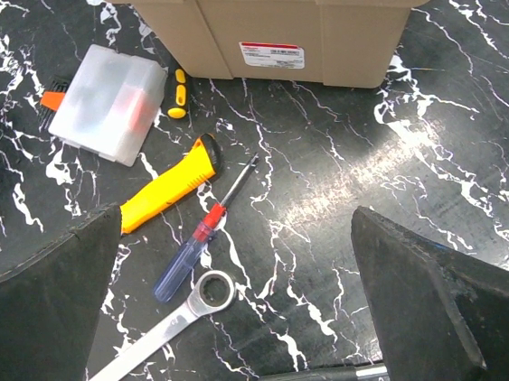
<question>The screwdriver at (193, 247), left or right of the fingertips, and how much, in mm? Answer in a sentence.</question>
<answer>The TCP must translate sideways to align with the screwdriver at (193, 247), by 41 mm left.</answer>
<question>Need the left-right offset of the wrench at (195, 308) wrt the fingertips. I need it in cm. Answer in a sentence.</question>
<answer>The side offset from the fingertips to the wrench at (195, 308) works out to 3.8 cm left.</answer>
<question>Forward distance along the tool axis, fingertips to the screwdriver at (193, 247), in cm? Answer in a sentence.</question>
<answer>In the pointing direction, the distance still to close between the jaws and the screwdriver at (193, 247) is 9.0 cm.</answer>
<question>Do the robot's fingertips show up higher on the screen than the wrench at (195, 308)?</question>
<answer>Yes.</answer>
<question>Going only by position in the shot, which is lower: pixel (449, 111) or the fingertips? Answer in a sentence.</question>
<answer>In the shot, the fingertips appear lower than pixel (449, 111).</answer>
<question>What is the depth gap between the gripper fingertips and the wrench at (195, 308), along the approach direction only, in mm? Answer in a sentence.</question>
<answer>In the pointing direction, the distance still to close between the jaws and the wrench at (195, 308) is 44 mm.</answer>
